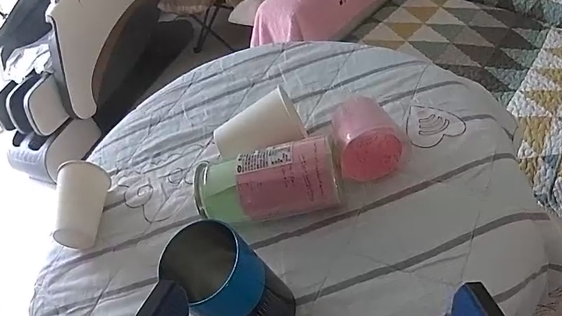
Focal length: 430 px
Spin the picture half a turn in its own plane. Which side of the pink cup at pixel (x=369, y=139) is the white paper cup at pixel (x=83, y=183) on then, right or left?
Right
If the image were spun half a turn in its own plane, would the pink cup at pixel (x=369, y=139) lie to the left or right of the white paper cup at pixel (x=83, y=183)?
Left
